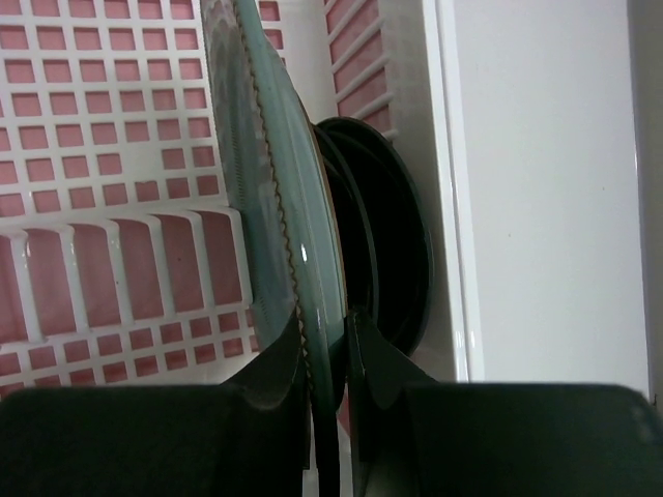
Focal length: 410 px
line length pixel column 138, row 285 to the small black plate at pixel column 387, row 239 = 15.0 centimeters.
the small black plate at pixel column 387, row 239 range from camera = 19.9 centimeters.
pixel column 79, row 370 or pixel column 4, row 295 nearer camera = Pixel column 4, row 295.
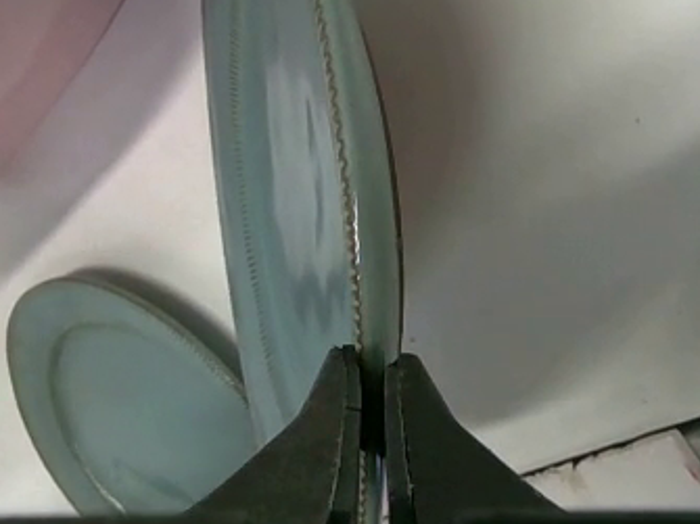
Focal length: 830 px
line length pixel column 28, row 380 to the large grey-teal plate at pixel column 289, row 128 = 31.1 centimeters.
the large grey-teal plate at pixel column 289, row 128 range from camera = 25.3 centimeters.
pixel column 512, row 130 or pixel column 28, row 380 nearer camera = Pixel column 512, row 130.
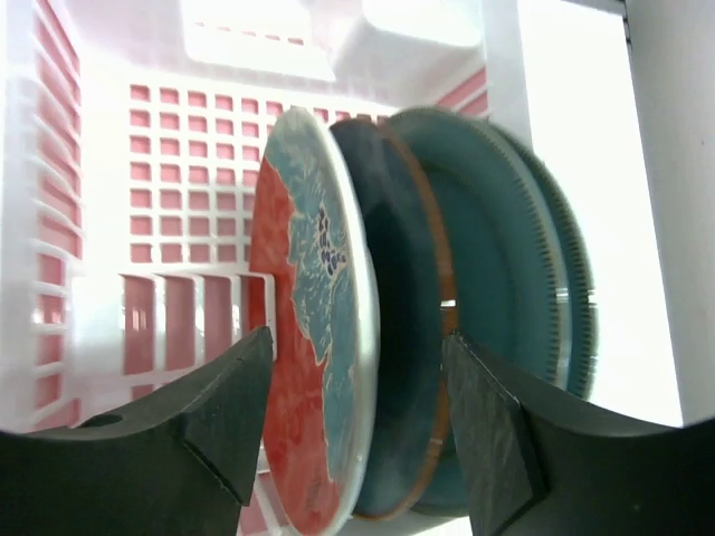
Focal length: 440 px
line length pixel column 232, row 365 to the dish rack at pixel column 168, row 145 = 27.6 centimeters.
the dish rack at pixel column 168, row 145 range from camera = 32.8 centimeters.
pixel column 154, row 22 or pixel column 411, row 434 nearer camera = Pixel column 411, row 434.
